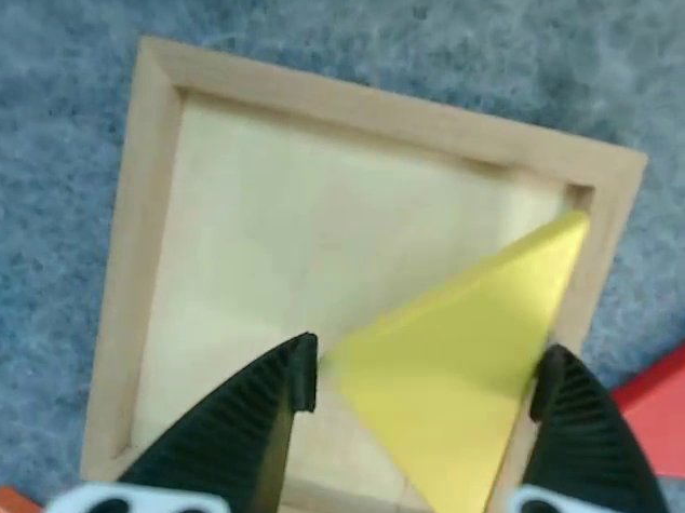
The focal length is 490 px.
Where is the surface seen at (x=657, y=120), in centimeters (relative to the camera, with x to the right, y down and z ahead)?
(7.6, -3.3, 11.6)

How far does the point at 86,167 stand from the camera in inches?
5.24

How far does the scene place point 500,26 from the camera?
0.116 metres

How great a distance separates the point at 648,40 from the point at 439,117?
0.053 meters

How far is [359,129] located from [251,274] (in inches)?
1.88

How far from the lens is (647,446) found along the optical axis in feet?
0.399

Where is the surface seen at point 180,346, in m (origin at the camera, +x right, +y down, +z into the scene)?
(-0.045, 0.025, 0.136)

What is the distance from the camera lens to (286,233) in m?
0.128

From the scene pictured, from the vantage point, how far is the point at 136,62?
120mm

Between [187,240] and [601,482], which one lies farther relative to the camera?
[187,240]

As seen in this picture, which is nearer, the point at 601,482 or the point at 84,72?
the point at 601,482

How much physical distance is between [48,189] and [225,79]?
0.197 ft

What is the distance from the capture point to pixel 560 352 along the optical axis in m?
0.112

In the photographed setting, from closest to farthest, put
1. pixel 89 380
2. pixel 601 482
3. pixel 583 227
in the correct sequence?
pixel 601 482, pixel 583 227, pixel 89 380

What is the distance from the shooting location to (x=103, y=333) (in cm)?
13.2

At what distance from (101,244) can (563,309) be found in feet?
0.402

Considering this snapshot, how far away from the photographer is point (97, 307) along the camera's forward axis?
0.139 metres
